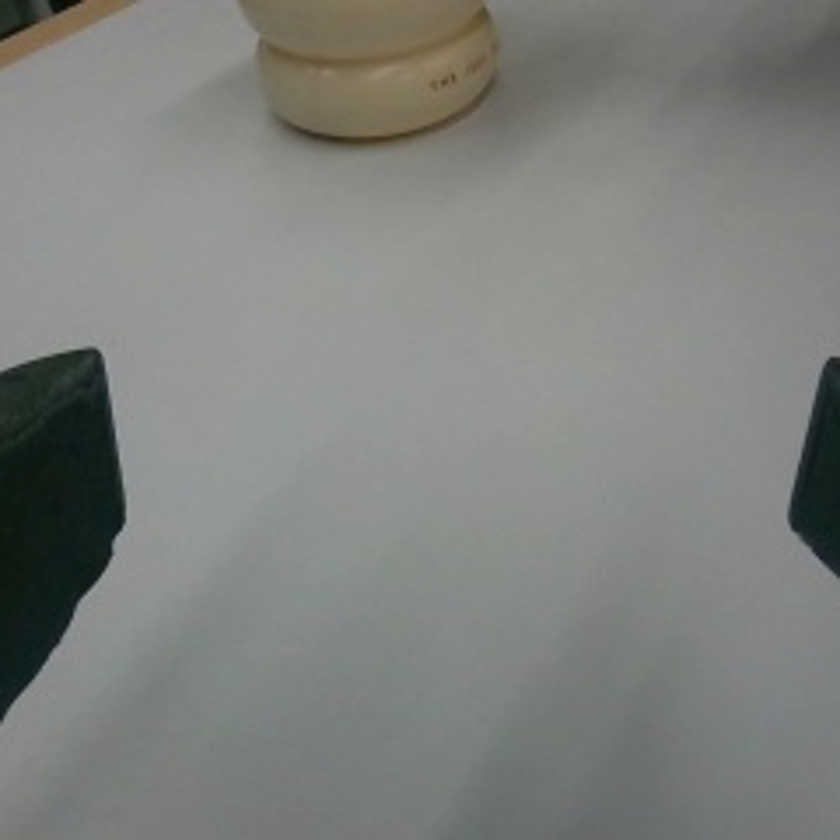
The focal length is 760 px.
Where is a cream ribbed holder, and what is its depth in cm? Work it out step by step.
Pixel: (372, 64)
Opposite edges: (260, 70), (491, 70)
Size in pixels = 491 - 260 = 231 px
Actual size: about 9.3 cm
Depth = focal length * actual size / size in pixels = 760 * 9.3 / 231 = 30.6 cm
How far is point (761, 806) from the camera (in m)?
0.136
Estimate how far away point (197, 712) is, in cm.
16.0
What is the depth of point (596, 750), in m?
0.146
